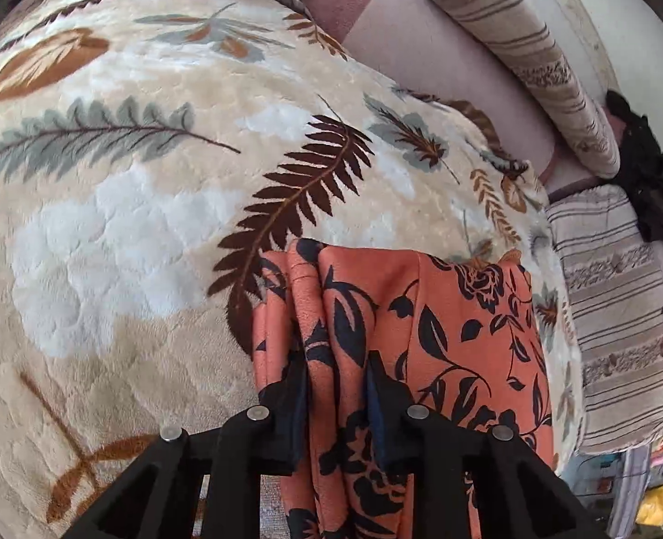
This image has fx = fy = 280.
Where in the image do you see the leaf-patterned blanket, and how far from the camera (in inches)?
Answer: [124, 227], 4.3 inches
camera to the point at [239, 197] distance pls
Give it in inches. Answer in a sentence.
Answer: The distance between the lens and the point at [239, 197] is 6.0 inches.
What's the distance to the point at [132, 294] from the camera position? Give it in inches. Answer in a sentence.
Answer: The point at [132, 294] is at a depth of 4.0 inches.
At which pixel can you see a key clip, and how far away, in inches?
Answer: I can't see the key clip here.
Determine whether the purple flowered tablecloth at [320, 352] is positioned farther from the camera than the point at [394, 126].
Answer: There isn't a purple flowered tablecloth in this view.
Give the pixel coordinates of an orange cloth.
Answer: [462, 319]
